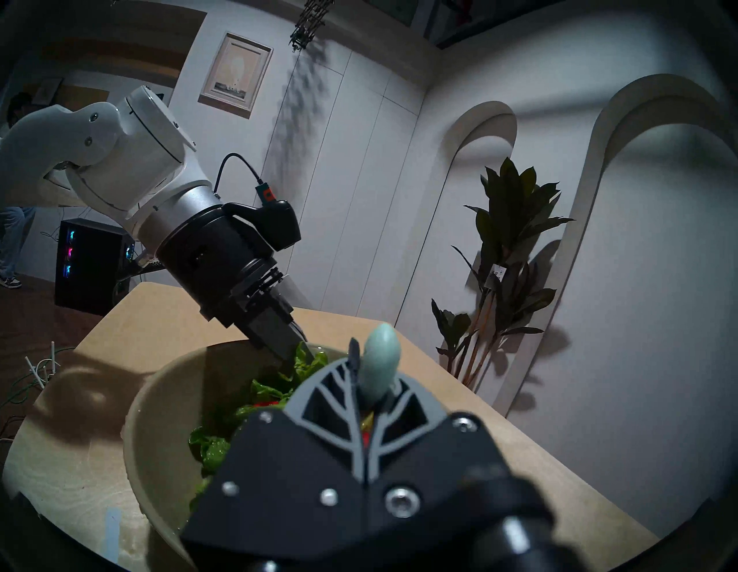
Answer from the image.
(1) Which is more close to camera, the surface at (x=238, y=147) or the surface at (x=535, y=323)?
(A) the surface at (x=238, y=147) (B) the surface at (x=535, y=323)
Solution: B
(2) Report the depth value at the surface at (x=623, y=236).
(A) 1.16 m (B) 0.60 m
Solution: A
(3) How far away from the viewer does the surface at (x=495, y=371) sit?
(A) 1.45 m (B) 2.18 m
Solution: A
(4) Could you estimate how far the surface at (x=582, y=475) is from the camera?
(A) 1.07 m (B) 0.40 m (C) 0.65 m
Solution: A
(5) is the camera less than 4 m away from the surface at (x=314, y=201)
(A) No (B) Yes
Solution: B
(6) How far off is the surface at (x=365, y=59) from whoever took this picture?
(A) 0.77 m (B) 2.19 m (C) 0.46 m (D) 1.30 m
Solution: B
